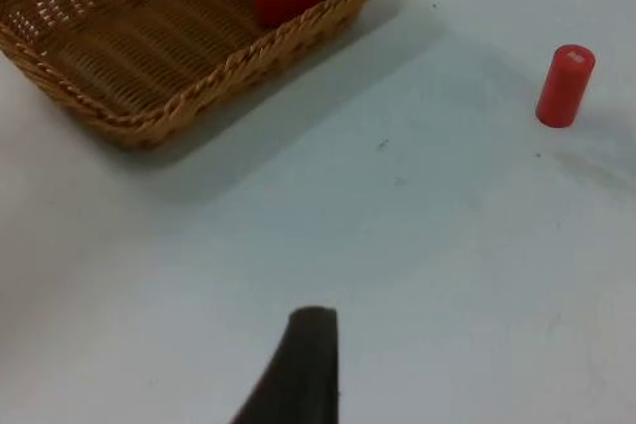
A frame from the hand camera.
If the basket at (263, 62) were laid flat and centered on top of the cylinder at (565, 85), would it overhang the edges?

Yes

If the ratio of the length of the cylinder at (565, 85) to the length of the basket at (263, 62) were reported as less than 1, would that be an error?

No

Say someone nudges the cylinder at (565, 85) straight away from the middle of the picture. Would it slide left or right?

Right

